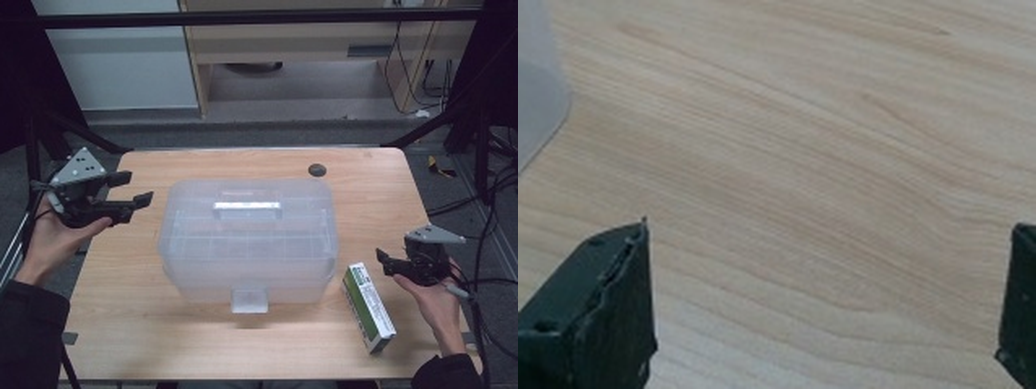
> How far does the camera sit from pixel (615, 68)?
25.5 centimeters
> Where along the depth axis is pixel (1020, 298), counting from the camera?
9.6 centimeters
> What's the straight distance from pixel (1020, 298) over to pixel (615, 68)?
20.6 centimeters
